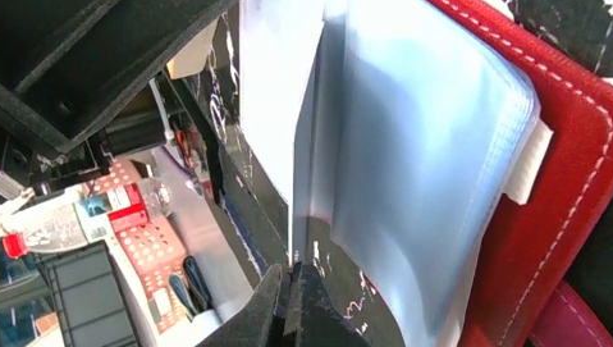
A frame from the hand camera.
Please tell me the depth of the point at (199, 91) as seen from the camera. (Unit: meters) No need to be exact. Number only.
0.38
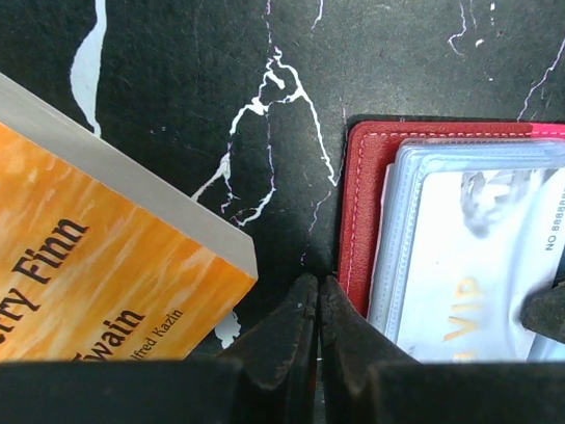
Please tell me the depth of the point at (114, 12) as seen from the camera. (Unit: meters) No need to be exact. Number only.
0.11
